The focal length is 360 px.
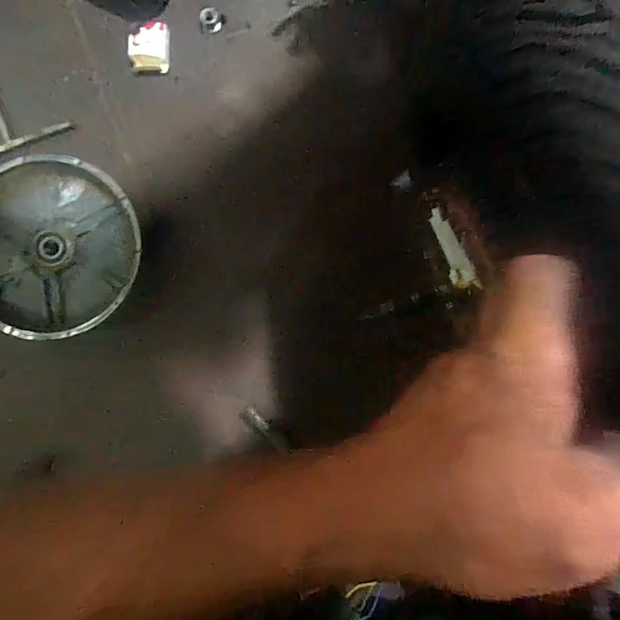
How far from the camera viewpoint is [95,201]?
46.6 cm

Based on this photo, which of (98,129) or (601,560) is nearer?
(601,560)

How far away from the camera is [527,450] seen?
0.100 m

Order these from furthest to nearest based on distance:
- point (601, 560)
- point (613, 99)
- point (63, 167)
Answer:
point (63, 167) > point (613, 99) > point (601, 560)

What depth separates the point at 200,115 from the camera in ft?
1.618

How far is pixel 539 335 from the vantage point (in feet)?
0.387

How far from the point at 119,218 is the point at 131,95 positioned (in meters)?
0.182

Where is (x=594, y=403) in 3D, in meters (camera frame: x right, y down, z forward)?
(0.106, 0.035, 0.132)

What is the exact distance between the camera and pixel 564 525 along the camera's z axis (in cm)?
9.3

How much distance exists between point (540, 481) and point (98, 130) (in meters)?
0.599

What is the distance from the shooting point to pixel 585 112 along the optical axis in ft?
0.440

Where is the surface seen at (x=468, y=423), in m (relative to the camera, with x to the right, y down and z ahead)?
(0.049, 0.035, 0.109)

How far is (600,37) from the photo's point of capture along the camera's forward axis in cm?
13.1

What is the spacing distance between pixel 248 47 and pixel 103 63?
200mm

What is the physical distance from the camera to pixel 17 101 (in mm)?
485

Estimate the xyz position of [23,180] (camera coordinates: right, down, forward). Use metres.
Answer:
(-0.364, -0.164, 0.459)

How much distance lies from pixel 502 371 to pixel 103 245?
495 millimetres

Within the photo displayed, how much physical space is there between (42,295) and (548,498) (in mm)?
561

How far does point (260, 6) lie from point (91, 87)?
0.855 ft

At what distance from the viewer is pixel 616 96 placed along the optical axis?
0.127 m

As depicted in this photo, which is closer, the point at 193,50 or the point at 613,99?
the point at 613,99

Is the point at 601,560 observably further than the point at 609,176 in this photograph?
No

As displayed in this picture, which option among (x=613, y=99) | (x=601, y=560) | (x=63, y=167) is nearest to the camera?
(x=601, y=560)
